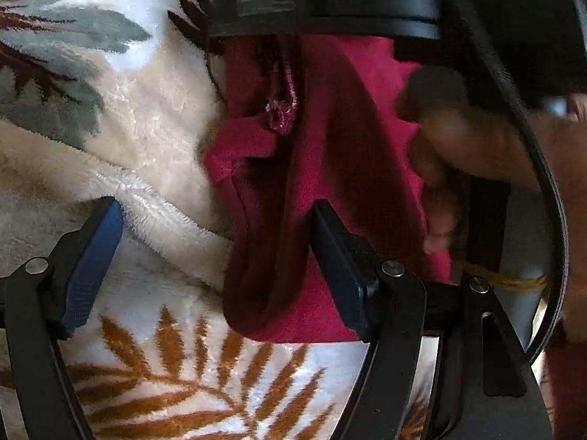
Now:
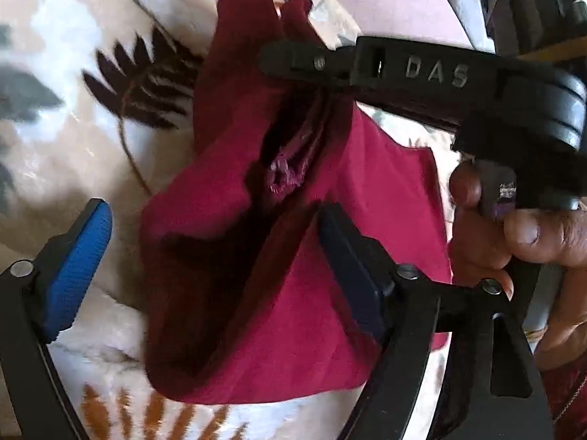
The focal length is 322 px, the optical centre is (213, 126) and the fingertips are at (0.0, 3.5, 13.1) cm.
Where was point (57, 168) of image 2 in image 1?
[147, 93]
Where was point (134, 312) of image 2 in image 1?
[212, 237]
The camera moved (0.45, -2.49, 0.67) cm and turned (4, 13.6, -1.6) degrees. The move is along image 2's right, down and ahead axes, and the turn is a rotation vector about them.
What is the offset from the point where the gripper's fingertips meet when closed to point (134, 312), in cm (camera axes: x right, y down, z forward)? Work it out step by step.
Same point in image 1: (212, 237)
Lens distortion: too large to triangulate
Depth: about 11.2 cm
Right of the camera: about -3.2 cm
Down from the camera: about 7.5 cm
From the fingertips = (right, down, depth) - fingertips = (-3.2, 7.5, 11.2) - (0.0, 3.5, 13.1) = (-3.2, 4.0, -1.9) cm
Between the fingers? no
